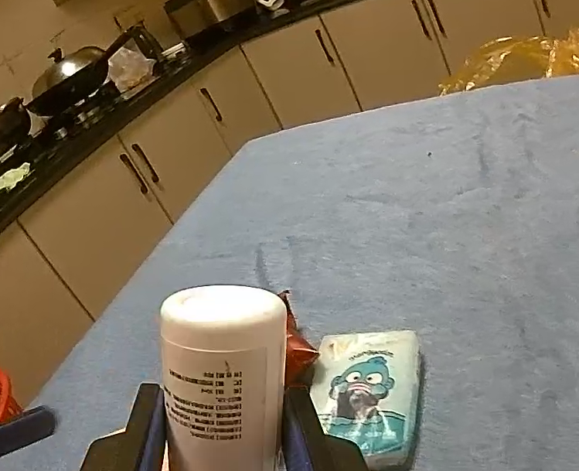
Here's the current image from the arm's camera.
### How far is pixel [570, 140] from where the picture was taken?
36.2 centimetres

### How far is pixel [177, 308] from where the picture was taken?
10.3 centimetres

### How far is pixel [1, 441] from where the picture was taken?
20.3 centimetres

